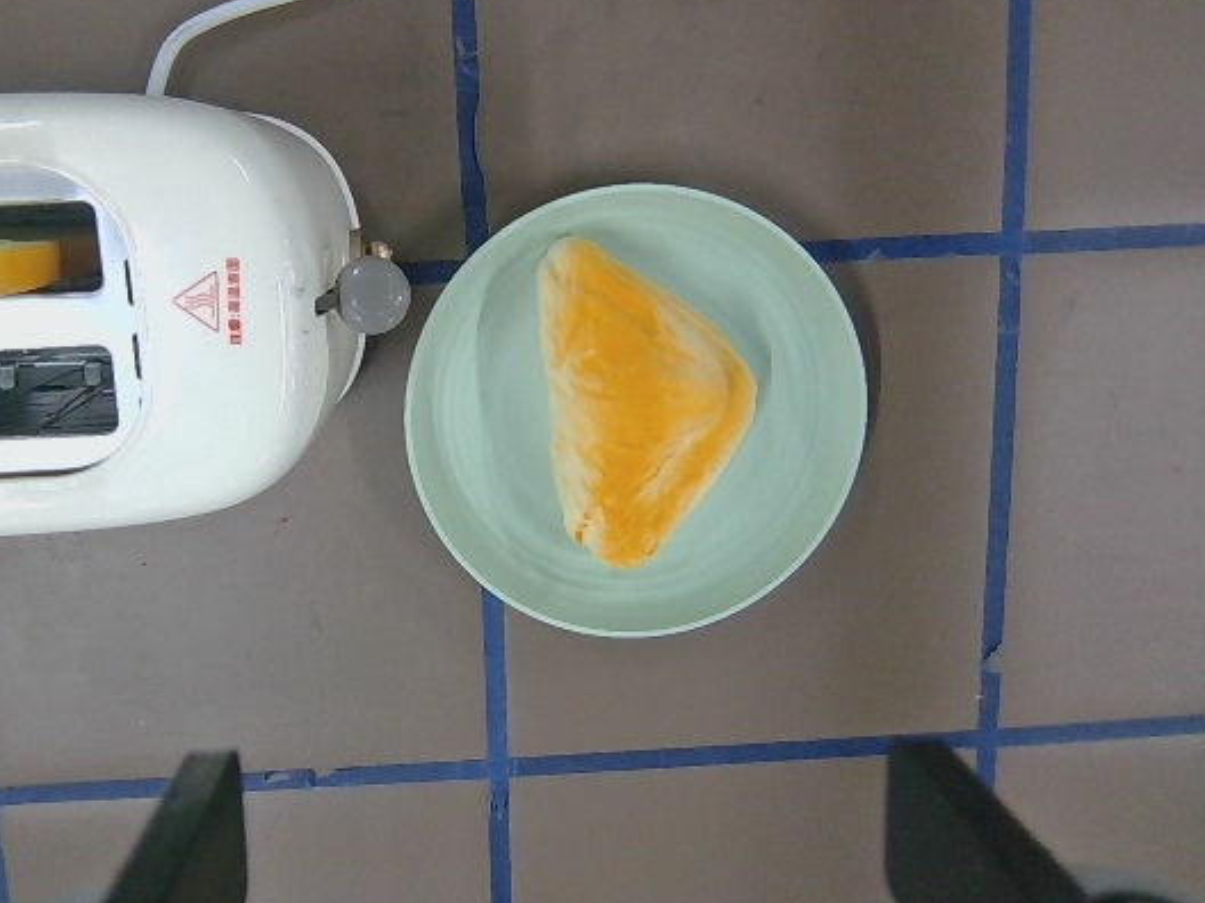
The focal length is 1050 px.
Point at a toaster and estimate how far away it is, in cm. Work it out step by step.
Pixel: (147, 386)
Edges: (76, 94), (76, 527)
Apparent span = 527 - 94 = 433 px
Actual span ≈ 12.8 cm
Distance from the camera = focal length * actual span / apparent span = 1050 * 12.8 / 433 = 31.0 cm
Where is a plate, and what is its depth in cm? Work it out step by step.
Pixel: (478, 420)
Edges: (405, 410), (866, 410)
Apparent span = 866 - 405 = 461 px
Actual span ≈ 20.0 cm
Distance from the camera = focal length * actual span / apparent span = 1050 * 20.0 / 461 = 45.6 cm
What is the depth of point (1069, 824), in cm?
52.6
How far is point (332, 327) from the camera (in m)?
0.34
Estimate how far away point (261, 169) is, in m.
0.31
